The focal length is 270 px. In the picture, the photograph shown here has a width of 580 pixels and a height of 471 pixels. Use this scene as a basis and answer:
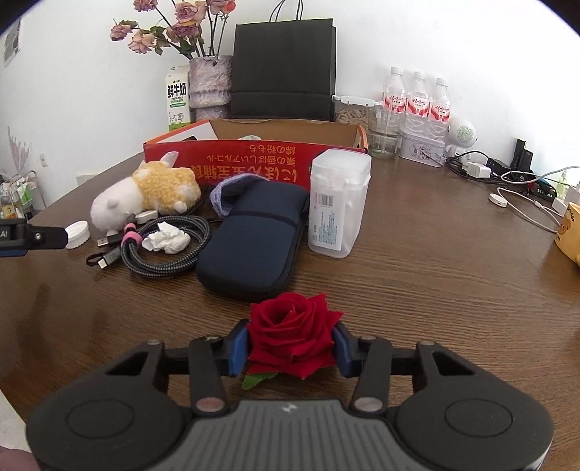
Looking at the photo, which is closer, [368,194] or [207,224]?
[207,224]

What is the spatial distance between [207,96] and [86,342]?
2.151 feet

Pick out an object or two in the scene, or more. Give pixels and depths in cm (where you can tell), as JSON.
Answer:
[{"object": "clear plastic box", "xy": [338, 203]}, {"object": "dark blue pouch", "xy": [253, 241], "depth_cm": 20.3}, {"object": "black paper bag", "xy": [284, 68], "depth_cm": 51.8}, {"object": "yellow mug", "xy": [571, 232]}, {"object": "coiled braided cable", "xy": [158, 271]}, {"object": "red rose", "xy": [292, 335], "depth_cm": 12.2}]

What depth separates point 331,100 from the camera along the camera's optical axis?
0.542 m

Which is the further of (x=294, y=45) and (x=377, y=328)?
(x=294, y=45)

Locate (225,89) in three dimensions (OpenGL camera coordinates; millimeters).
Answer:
(-172, 451, -588)

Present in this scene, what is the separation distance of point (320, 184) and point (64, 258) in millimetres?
290

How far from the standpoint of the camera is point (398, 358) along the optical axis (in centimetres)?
8.9

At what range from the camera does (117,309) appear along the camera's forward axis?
18.0 centimetres

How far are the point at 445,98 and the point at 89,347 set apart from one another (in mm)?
809

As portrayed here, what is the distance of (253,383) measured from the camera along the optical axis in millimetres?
127

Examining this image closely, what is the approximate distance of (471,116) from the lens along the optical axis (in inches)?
21.28

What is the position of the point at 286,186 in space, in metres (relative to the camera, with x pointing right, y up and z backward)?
(-0.004, 0.074, -0.260)

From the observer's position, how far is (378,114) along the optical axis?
529 mm

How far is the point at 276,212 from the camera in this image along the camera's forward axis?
22.7cm

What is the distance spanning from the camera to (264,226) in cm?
21.4

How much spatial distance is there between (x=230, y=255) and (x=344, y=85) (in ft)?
2.116

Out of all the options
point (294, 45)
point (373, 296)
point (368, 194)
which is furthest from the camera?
point (294, 45)
